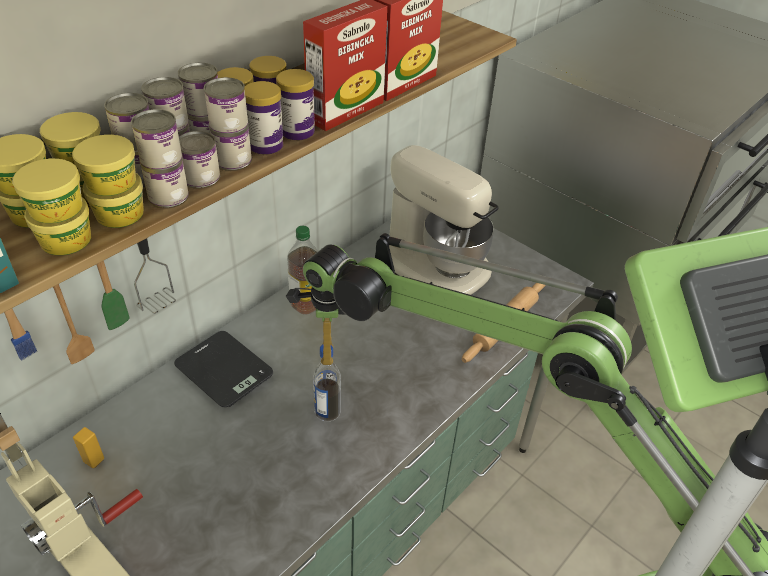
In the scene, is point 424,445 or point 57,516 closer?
point 57,516

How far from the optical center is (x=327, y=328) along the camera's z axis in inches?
61.85

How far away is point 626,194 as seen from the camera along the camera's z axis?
7.603 feet

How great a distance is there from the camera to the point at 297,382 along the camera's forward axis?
6.180 feet

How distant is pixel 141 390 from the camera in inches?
72.64

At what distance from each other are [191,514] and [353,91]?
985mm

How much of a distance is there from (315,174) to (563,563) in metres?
1.559

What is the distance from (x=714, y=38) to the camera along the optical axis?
254.5 cm

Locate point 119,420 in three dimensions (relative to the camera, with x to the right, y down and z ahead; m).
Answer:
(-0.646, 0.324, 1.775)

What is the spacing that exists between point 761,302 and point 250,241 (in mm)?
1372

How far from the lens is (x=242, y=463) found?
170.0 cm

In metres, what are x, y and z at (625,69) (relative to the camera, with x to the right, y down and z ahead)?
(0.778, -0.704, 2.342)

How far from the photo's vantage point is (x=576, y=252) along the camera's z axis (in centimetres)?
257.7

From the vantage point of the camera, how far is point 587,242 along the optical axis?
2.521 meters

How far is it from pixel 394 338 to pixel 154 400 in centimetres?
64.9

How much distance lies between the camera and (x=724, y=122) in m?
2.115

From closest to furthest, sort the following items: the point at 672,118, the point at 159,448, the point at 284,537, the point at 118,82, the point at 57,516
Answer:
1. the point at 57,516
2. the point at 118,82
3. the point at 284,537
4. the point at 159,448
5. the point at 672,118

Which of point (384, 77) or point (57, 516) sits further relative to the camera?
point (384, 77)

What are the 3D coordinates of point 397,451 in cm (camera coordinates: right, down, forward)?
(3.2, 39.2, 174.1)

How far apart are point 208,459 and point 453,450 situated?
0.825 m

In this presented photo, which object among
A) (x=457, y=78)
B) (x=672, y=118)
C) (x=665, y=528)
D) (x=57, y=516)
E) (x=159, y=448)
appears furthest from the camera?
(x=665, y=528)

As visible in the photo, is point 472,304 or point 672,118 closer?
point 472,304

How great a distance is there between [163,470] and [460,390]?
0.754 meters
